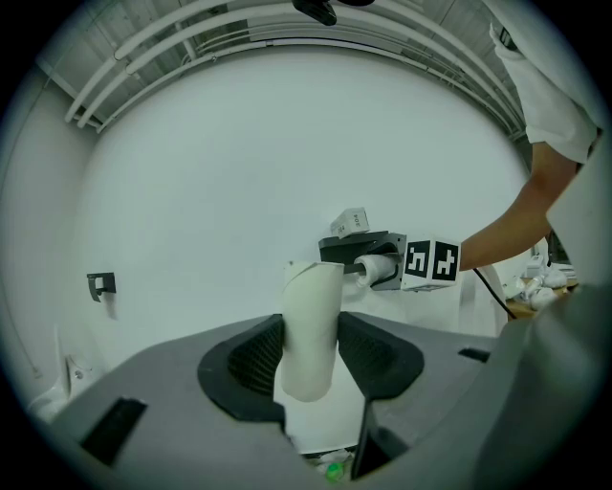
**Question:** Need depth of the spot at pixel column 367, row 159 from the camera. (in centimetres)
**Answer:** 44.6 centimetres

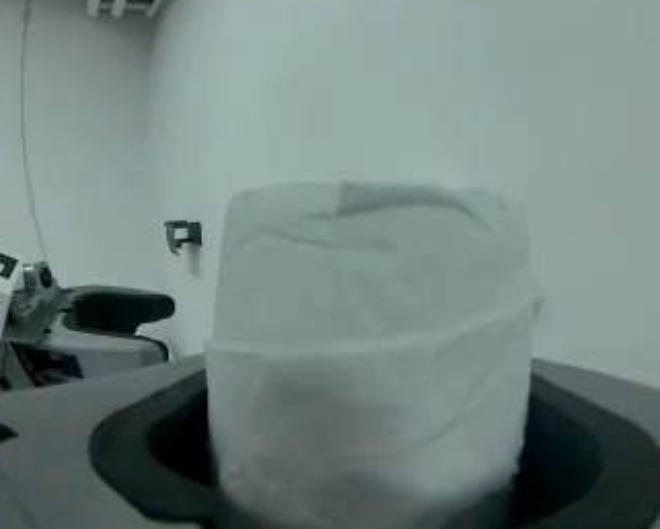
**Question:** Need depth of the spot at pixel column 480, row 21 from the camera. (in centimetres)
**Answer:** 33.8 centimetres

